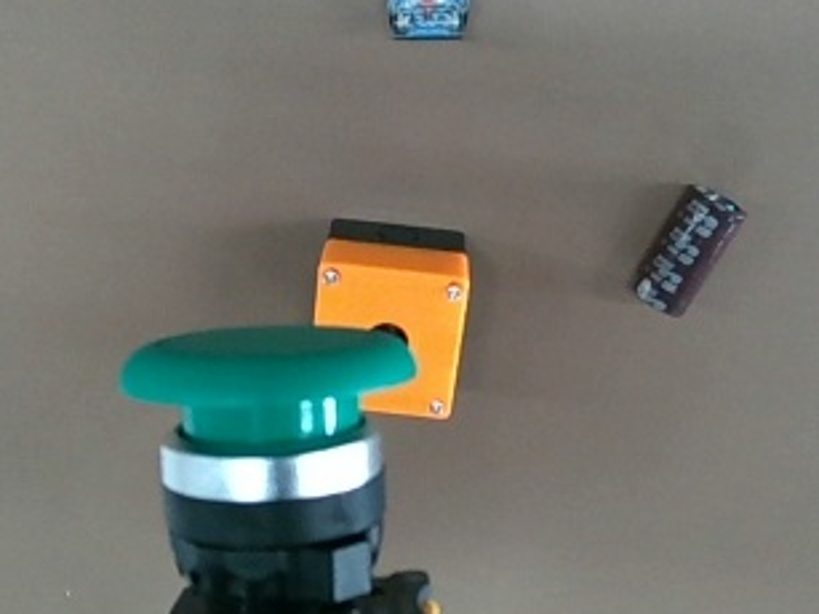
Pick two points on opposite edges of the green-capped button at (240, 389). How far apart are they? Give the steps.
Actual span: about 3.5 cm
Edges: (124, 389), (382, 389)
Span in the image = 382 - 124 = 258 px
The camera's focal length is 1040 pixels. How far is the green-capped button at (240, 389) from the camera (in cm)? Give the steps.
Depth = focal length * actual span / span in the image = 1040 * 3.5 / 258 = 14.1 cm
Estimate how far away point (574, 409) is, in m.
0.582
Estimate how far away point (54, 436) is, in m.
0.612
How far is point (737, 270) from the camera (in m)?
0.540
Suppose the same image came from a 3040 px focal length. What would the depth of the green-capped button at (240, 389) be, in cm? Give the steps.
Depth = focal length * actual span / span in the image = 3040 * 3.5 / 258 = 41.2 cm
